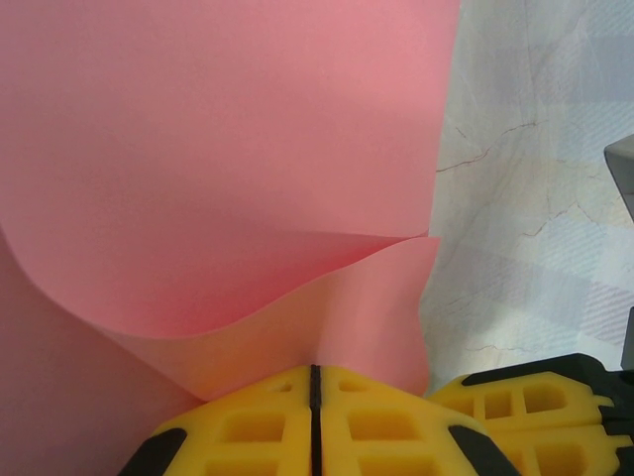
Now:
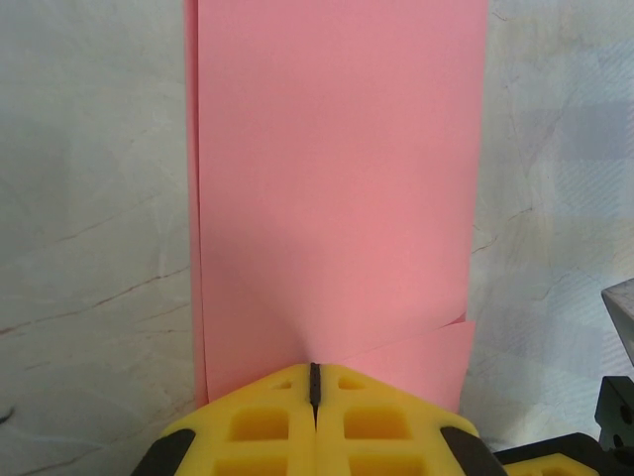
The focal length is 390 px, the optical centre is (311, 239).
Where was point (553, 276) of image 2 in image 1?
[549, 210]
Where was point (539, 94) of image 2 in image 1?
out of view
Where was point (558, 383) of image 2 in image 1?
[539, 328]
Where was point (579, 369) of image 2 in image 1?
[563, 316]
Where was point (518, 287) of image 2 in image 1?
[508, 217]
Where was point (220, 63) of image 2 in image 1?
out of view
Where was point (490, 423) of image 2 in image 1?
[459, 368]
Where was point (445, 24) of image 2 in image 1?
out of view
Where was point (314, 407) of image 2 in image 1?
on the gripper
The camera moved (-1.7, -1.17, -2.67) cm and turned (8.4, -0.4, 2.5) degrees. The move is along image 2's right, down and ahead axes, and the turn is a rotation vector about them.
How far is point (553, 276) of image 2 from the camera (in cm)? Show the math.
In image 1: (549, 210)
Lens distortion: small
Without the rotation = (549, 210) rotated by (-8.4, 0.4, -2.5) degrees = (552, 257)
Parallax in y = 257 − 276 = -19 px
Pixels from centre = 257 − 239 = 18 px
Depth = (focal length × move down − pixels from centre × move ahead) / parallax = (390 × (-1.17) − 18 × (-2.67)) / (-19) = (-456.3 − (-48.06)) / (-19) = -408.24 / (-19) = 21.5 cm
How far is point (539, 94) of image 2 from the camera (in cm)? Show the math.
In image 1: out of view, so can't triangulate
Estimated depth ≈ 17.0 cm
